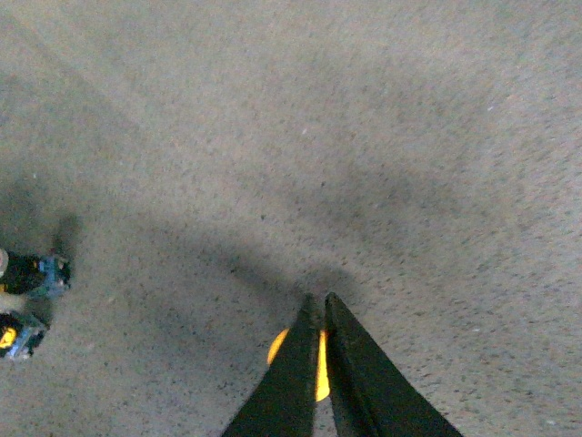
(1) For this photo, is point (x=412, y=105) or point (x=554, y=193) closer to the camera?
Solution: point (x=554, y=193)
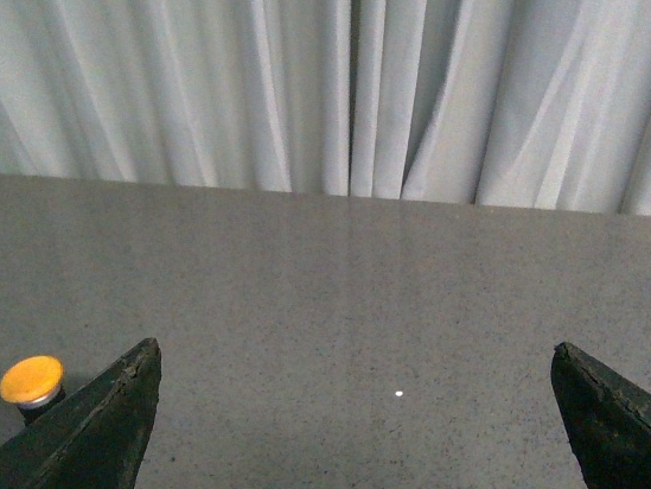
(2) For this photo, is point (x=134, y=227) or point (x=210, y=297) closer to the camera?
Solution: point (x=210, y=297)
